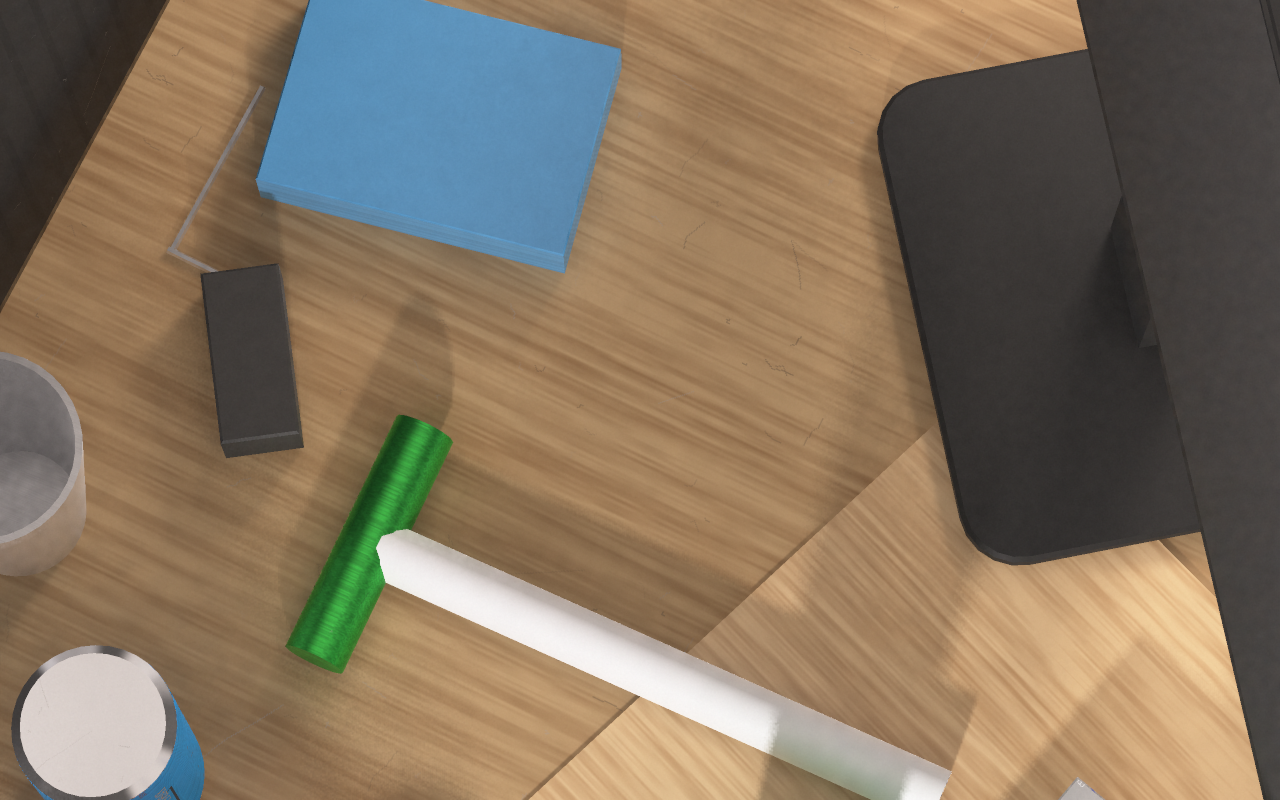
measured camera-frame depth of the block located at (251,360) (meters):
1.9
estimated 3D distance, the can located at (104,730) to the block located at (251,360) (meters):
0.2
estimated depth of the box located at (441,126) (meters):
2.0
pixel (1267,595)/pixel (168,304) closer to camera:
pixel (1267,595)
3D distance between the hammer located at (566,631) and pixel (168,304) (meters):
0.2
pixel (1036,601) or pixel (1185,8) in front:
pixel (1185,8)
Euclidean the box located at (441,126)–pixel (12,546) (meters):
0.3
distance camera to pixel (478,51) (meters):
2.0
